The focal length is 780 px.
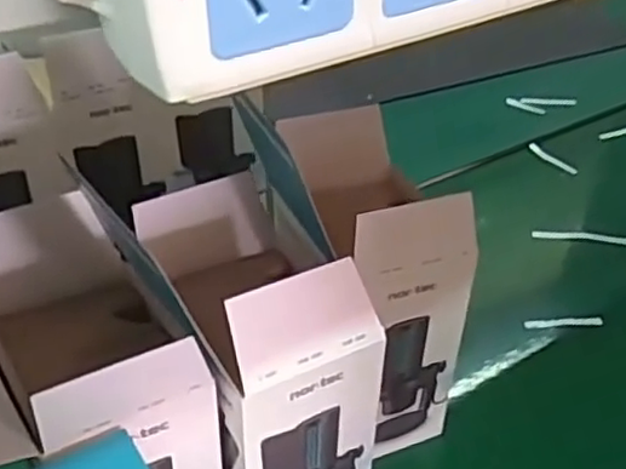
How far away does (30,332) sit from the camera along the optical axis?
0.59 meters

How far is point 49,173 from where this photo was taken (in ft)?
2.63

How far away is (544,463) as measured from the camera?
1.02m

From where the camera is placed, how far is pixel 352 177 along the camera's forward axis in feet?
2.30

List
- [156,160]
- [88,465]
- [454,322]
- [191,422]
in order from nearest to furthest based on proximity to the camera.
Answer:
[88,465], [191,422], [454,322], [156,160]

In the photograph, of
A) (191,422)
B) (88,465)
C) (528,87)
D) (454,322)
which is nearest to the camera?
(88,465)

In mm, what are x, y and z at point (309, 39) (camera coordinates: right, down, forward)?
(-1, -41, 168)

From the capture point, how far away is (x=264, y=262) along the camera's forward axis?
0.65 metres

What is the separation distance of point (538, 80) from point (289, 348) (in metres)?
0.94

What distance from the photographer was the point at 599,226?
1.29 metres

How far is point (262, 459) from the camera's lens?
559mm

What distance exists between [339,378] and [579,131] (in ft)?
2.84

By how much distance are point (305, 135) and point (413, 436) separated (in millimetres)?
301

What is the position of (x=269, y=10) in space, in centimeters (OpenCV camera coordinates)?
(-0.9, -4.5, 15.8)

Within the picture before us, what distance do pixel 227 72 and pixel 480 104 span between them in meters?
1.19

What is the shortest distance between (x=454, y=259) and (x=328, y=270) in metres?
0.13

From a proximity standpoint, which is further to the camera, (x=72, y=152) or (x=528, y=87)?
(x=528, y=87)

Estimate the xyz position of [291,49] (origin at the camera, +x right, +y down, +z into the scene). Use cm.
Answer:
(-0.4, -3.9, 16.7)

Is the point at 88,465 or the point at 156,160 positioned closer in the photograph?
the point at 88,465

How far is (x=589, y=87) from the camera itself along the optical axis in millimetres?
1336

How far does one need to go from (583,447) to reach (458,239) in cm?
54.5

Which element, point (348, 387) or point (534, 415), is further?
point (534, 415)

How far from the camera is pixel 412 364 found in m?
0.68
